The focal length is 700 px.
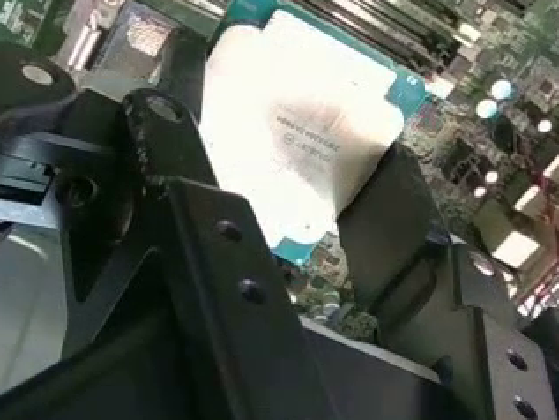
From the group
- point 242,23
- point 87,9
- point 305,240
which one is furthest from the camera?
point 87,9

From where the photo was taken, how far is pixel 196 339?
7.4 cm

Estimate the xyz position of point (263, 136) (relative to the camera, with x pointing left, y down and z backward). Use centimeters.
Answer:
(0.3, -1.5, -14.4)

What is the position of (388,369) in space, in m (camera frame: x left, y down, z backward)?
(-0.014, 0.021, -0.093)

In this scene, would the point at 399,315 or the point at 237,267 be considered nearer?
the point at 237,267

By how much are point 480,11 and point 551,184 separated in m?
0.078

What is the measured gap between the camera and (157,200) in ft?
0.295

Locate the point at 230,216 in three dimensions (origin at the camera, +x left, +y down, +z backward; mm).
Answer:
(6, 1, -90)

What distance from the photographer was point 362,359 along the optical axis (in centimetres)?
9.2

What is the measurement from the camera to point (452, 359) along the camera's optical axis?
0.100 m

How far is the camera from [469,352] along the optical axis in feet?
0.320

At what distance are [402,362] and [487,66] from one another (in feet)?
0.678

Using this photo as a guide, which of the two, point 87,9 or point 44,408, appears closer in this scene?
point 44,408

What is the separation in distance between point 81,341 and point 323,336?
3.3 centimetres

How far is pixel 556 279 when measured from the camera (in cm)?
28.2

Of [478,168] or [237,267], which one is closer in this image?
[237,267]

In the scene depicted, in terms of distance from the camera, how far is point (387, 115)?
0.472 feet

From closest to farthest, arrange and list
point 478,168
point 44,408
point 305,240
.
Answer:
point 44,408 < point 305,240 < point 478,168

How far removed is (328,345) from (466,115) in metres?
0.217

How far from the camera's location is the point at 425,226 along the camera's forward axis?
12.8 cm

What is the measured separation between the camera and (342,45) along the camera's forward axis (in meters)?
0.137

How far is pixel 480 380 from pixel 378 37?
197 millimetres

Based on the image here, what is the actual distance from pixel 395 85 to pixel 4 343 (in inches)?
7.27
